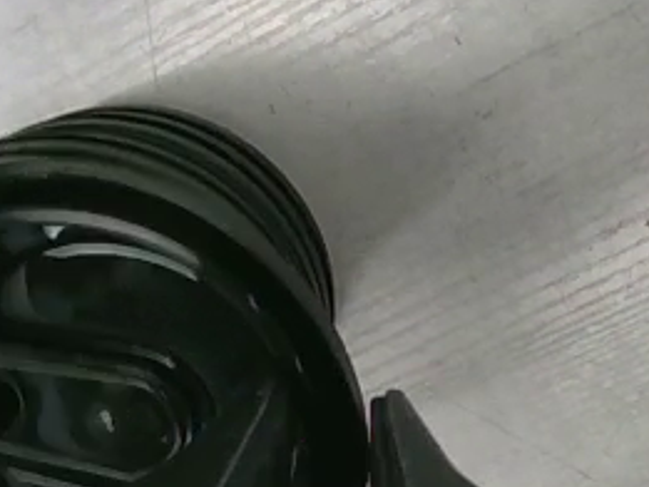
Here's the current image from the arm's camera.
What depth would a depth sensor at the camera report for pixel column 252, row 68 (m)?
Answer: 0.223 m.
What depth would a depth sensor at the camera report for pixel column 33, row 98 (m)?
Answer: 0.235 m.
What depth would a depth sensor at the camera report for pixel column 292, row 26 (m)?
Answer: 0.219 m.
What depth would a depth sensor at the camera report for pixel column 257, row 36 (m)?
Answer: 0.221 m.
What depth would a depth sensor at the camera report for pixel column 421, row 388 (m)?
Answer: 0.239 m.
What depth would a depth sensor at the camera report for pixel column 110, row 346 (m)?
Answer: 0.162 m.
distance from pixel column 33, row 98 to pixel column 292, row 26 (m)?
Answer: 0.065 m.
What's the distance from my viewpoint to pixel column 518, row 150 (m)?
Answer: 0.218 m.
